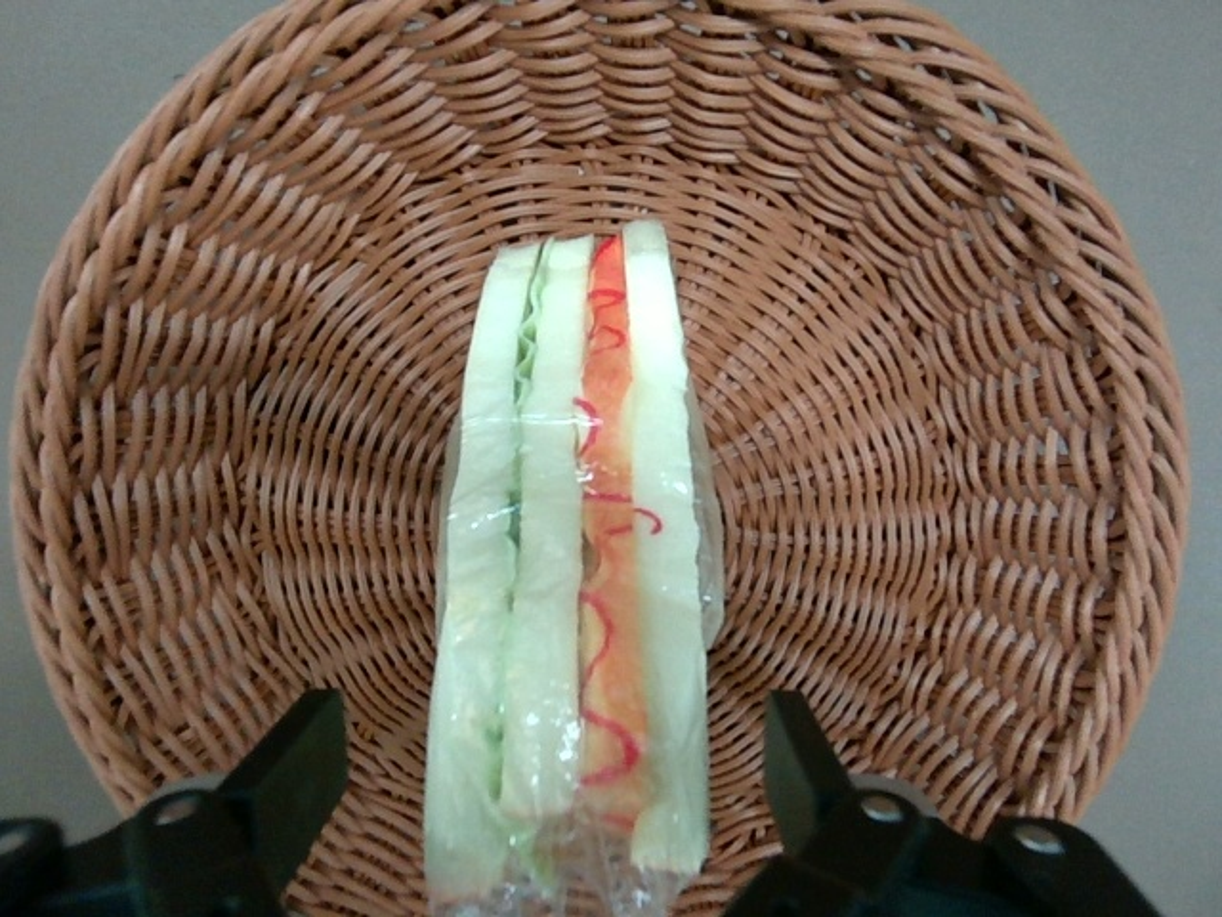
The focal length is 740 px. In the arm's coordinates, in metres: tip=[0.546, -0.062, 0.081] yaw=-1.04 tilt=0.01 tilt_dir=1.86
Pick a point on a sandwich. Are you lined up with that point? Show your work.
Sandwich: pixel (573, 572)
Where the gripper would land: (561, 705)
Error right in the picture ≈ 0.004 m
Error up in the picture ≈ 0.037 m
Picture right, in the arm's axes = (cos(yaw), sin(yaw)) = (cos(-1.04), sin(-1.04)) = (0.506, -0.862)
Picture up, in the arm's axes = (-sin(yaw), cos(yaw)) = (0.862, 0.506)
Move = error right * picture right + error up * picture up = 0.004 * (0.506, -0.862) + 0.037 * (0.862, 0.506) = (0.034, 0.015) m
Target = tip + move = (0.546, -0.062) + (0.034, 0.015) = (0.580, -0.047) m
Distance to move = sqrt(0.034^2 + 0.015^2) = 0.037 m
Lined up (within 0.02 m)? 0.037 >= 0.02, so no
